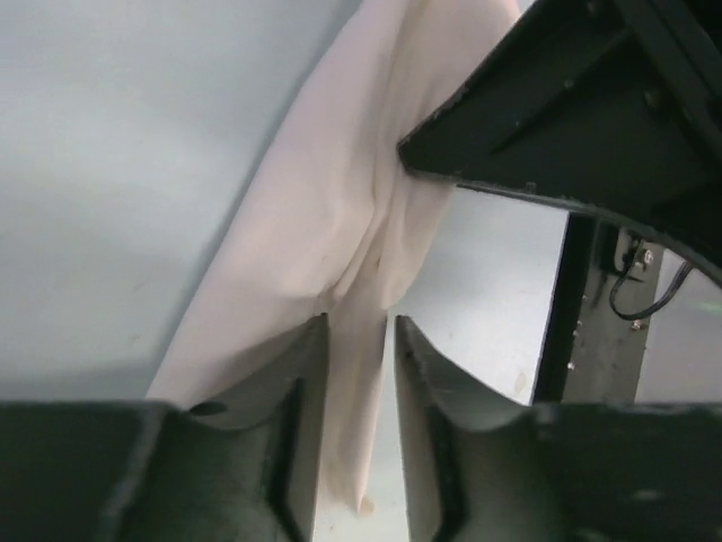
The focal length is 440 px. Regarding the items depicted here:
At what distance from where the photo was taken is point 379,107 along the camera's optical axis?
15.4 cm

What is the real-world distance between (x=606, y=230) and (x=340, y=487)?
230 mm

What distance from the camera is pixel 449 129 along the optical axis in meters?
0.14

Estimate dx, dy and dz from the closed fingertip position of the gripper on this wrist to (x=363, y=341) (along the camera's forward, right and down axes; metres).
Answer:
(0.015, 0.001, 0.007)

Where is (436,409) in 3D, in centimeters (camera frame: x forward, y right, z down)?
(7.3, 1.2, 2.2)

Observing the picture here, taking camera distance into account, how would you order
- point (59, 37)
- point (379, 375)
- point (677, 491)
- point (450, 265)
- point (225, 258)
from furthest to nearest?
1. point (450, 265)
2. point (379, 375)
3. point (225, 258)
4. point (59, 37)
5. point (677, 491)

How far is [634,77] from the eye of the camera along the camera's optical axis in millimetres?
109

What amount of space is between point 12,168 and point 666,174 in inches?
5.94

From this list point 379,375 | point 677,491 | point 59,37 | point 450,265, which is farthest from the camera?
point 450,265

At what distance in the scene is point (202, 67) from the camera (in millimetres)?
121

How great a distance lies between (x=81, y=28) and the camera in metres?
0.10

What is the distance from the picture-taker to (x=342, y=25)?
0.482 feet

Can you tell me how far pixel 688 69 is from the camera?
0.10m

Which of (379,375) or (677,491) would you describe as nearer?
(677,491)

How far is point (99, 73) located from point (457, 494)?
0.12 metres

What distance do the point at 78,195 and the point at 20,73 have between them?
2.8 centimetres

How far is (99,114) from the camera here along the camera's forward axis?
0.352 ft

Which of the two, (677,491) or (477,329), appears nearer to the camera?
(677,491)

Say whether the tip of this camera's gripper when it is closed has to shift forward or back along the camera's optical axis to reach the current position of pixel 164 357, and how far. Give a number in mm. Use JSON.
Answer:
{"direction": "back", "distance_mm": 26}

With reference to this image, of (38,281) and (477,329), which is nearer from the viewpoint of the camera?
(38,281)

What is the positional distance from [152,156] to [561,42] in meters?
0.12

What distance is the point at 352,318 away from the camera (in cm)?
16.2

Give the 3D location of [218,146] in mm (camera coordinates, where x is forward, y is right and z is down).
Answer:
(126, -42, -37)

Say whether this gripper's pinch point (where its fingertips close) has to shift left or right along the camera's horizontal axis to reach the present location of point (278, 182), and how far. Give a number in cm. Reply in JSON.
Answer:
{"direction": "left", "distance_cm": 2.5}

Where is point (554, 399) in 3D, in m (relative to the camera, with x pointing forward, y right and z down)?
(0.280, 0.121, 0.080)

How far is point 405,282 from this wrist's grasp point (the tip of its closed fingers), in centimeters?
3.3
